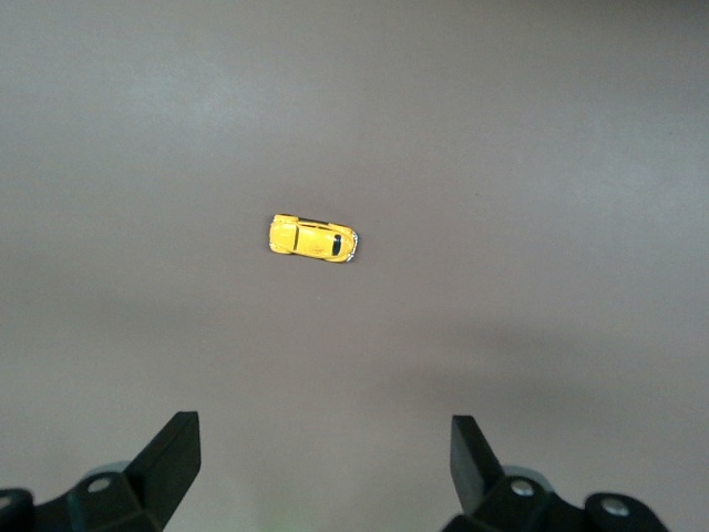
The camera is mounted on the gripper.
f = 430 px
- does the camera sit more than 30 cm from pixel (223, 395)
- yes
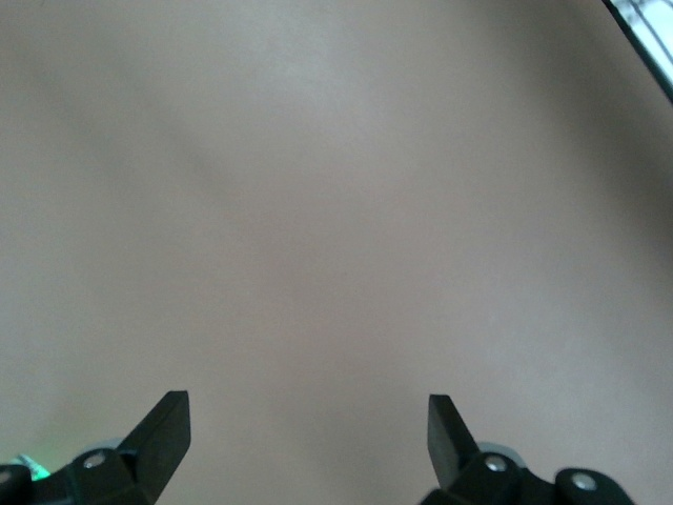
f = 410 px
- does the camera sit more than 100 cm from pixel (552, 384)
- no
